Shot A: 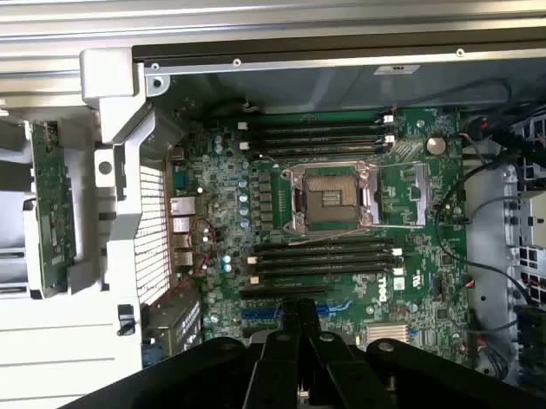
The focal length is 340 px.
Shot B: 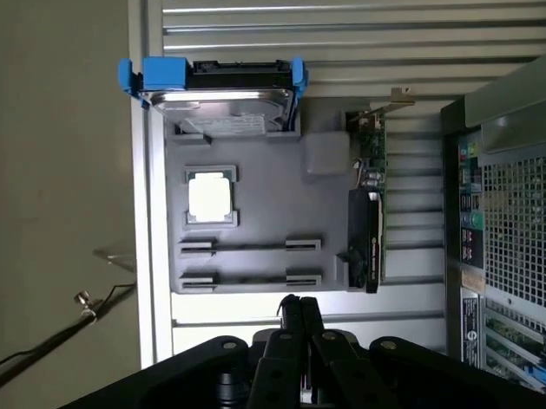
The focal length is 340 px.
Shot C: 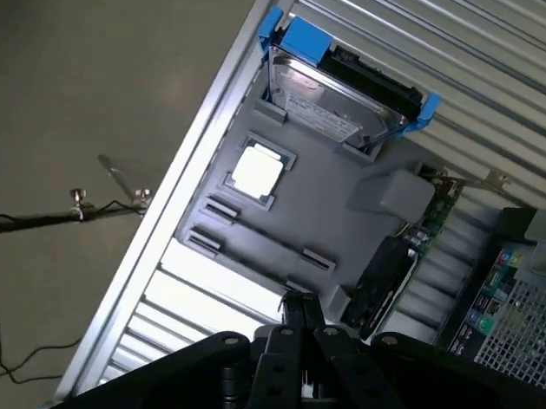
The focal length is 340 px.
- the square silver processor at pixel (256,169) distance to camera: 34.0 centimeters
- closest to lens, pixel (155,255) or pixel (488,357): pixel (488,357)
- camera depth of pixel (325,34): 20.2 centimeters
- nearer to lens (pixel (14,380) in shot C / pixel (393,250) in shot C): pixel (393,250) in shot C
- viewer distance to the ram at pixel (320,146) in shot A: 35.6 centimeters
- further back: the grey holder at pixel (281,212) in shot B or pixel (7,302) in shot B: pixel (7,302) in shot B
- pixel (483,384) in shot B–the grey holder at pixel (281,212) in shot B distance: 28.5 centimeters
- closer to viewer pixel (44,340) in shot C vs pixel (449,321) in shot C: pixel (449,321) in shot C
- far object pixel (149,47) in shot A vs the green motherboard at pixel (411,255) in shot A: the green motherboard at pixel (411,255) in shot A
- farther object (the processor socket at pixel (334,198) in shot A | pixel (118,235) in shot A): the processor socket at pixel (334,198) in shot A
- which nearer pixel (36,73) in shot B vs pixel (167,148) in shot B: pixel (167,148) in shot B
